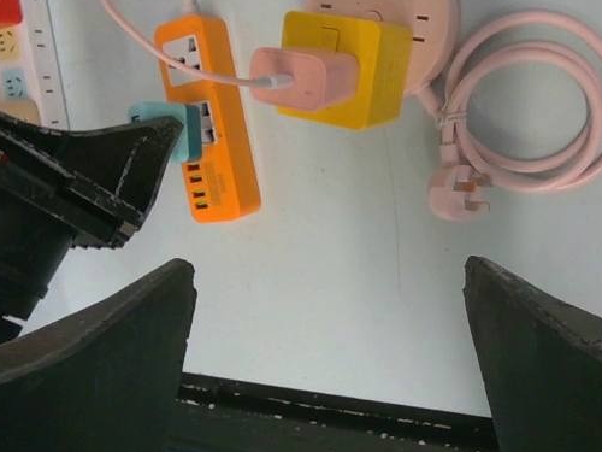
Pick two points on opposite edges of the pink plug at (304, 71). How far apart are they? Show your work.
Real size ≈ 2.9 cm
Edges: (303, 110), (305, 48)
Apparent size = √((305 - 303)² + (110 - 48)²) = 62 px
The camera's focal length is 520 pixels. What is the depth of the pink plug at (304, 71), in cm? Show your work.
Distance from the camera = focal length × real size / apparent size = 520 × 2.9 / 62 = 24.3 cm
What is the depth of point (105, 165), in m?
0.313
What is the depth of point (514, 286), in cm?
11.5
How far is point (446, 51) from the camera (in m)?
0.323
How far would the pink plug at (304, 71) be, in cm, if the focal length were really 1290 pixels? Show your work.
Distance from the camera = focal length × real size / apparent size = 1290 × 2.9 / 62 = 60.3 cm
